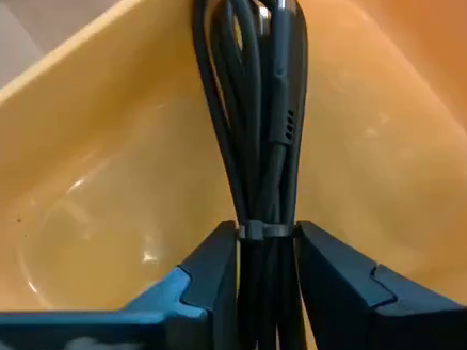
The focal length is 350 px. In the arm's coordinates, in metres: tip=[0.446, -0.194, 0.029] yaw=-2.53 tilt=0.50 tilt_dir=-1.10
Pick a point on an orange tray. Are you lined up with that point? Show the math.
Orange tray: pixel (61, 193)
Going straight down, the gripper lands at: (272, 240)
Gap right in the image ≈ -0.077 m
Gap up in the image ≈ 0.017 m
Image right, in the arm's axes = (cos(yaw), sin(yaw)) = (cos(-2.53), sin(-2.53)) = (-0.819, -0.574)
Image up, in the arm's axes = (-sin(yaw), cos(yaw)) = (0.574, -0.819)
Move = gap right × image right + gap up × image up = -0.077 × (-0.819, -0.574) + 0.017 × (0.574, -0.819) = (0.073, 0.030) m
Target = tip + move = (0.446, -0.194) + (0.073, 0.030) = (0.519, -0.164) m
Distance to move = √(0.073² + 0.030²) = 0.079 m
Lined up (within 0.02 m)? 0.079 ≥ 0.02, so no
